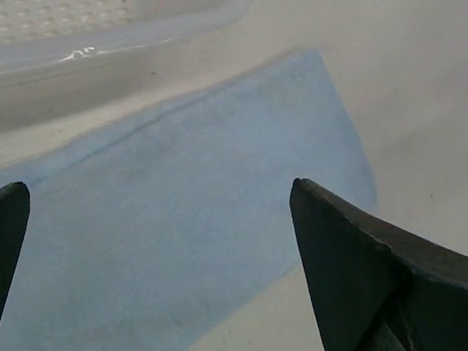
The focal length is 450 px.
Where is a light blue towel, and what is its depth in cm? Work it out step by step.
Position in the image: (161, 226)
Opposite edges: (126, 119), (213, 325)
Size in pixels = √((213 − 126)² + (325 − 119)²) = 224 px
Physical size ≈ 17.3 cm
Distance from the camera = focal length × physical size / size in pixels = 450 × 17.3 / 224 = 34.8 cm
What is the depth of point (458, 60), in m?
0.58
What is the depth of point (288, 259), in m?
0.39
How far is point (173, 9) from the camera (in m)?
0.35
